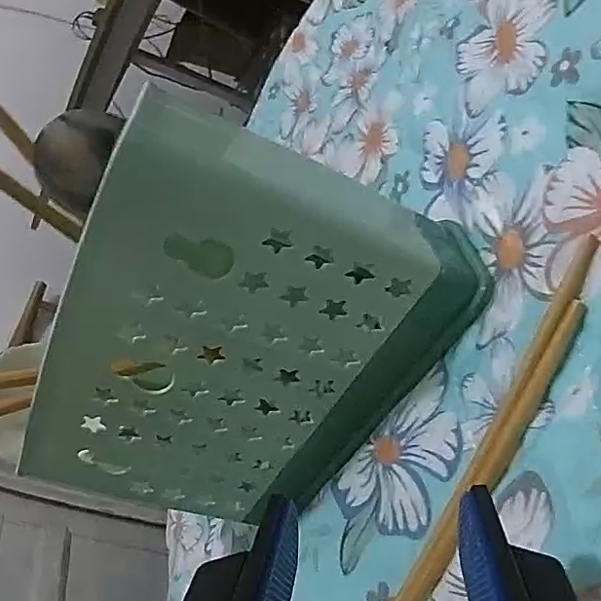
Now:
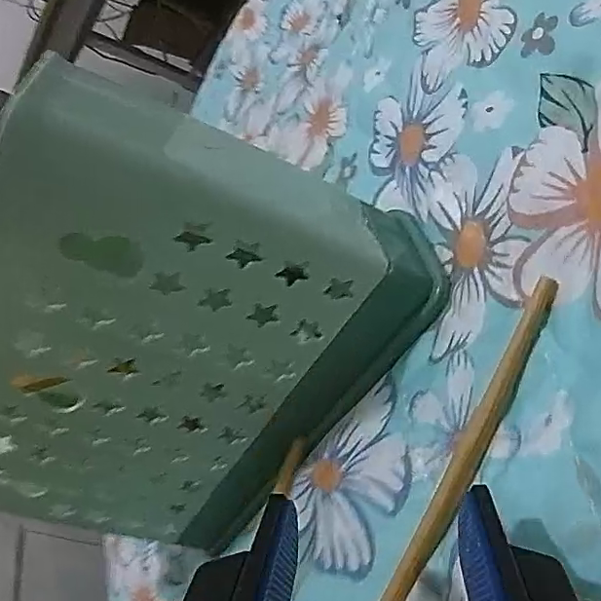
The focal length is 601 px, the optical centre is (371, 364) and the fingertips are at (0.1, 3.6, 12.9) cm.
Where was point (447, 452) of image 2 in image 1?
[492, 424]
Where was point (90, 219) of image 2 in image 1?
[190, 226]
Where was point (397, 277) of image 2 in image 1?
[448, 277]
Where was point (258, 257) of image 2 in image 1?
[331, 259]
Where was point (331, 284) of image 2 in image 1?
[392, 283]
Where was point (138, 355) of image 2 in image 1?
[225, 343]
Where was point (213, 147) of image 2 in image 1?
[292, 166]
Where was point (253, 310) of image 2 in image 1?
[326, 304]
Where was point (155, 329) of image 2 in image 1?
[241, 321]
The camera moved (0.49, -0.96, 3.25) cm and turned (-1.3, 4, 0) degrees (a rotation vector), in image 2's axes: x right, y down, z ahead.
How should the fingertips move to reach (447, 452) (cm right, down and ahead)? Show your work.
In image 1: (492, 424)
Lens distortion: small
Without the rotation = (492, 424) rotated by (1.3, -4, 0) degrees = (449, 410)
Parallax in y = 410 - 452 = -42 px
Pixels from centre = 410 - 364 = 46 px
Depth = (focal length × move down - pixels from centre × move ahead) / parallax = (601 × (-0.96) - 46 × 3.25) / (-42) = (-576.96 - 149.5) / (-42) = -726.46 / (-42) = 17.3 cm
Right of the camera = (x - centre x) × depth / focal length = (447 - 371) × 17.3 / 601 = 2.2 cm
Down from the camera = (y - centre y) × depth / focal length = (452 - 364) × 17.3 / 601 = 2.5 cm
Offset = (right, down, depth) - fingertips = (2.2, 2.5, 17.3) - (0.1, 3.6, 12.9) = (2.1, -1.1, 4.4) cm
Between the fingers? no
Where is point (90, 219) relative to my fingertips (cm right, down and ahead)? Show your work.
In image 1: (190, 226)
Lens distortion: too large to triangulate
Depth ≈ 14.4 cm
Right of the camera ≈ -7.5 cm
Down from the camera ≈ -3.9 cm
Offset = (right, down, depth) - fingertips = (-7.5, -3.9, 14.4) - (0.1, 3.6, 12.9) = (-7.6, -7.5, 1.5) cm
Between the fingers? no
